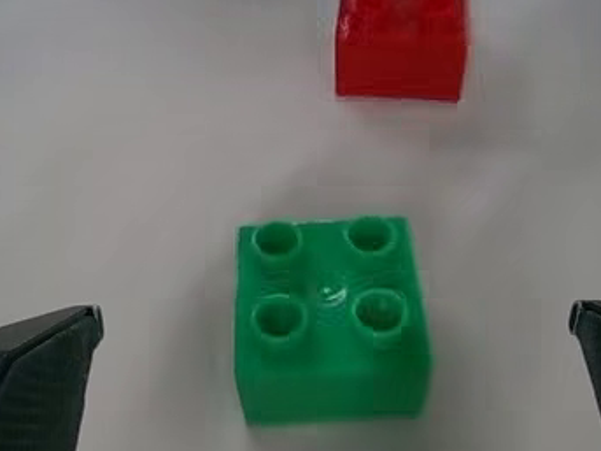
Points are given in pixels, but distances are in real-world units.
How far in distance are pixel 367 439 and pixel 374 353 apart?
1.9 centimetres

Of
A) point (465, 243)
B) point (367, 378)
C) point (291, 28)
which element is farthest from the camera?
point (291, 28)

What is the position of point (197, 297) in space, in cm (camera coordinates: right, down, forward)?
(-2.1, 1.5, 14.2)

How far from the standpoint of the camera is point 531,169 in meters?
0.163

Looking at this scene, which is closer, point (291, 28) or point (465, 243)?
point (465, 243)

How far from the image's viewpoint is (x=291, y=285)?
4.79 inches

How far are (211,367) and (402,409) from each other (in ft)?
0.122

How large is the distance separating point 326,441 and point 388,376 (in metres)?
0.019

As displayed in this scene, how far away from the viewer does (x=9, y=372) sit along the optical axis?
0.234ft

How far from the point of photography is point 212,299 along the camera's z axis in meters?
0.142

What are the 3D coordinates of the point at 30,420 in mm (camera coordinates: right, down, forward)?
(-29, 21, 74)

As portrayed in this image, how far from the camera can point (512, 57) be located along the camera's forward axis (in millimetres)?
189

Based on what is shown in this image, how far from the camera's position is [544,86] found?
181 millimetres

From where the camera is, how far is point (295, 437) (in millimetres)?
122

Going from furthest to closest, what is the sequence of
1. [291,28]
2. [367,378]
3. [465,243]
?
[291,28] > [465,243] > [367,378]

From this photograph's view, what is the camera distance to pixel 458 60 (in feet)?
0.562

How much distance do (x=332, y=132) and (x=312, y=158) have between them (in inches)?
0.40

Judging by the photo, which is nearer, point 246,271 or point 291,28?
point 246,271

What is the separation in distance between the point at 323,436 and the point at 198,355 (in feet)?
0.096

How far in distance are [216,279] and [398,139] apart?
0.194 feet

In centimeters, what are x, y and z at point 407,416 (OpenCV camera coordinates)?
(1.9, 3.5, 12.3)

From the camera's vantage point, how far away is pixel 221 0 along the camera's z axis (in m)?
0.213
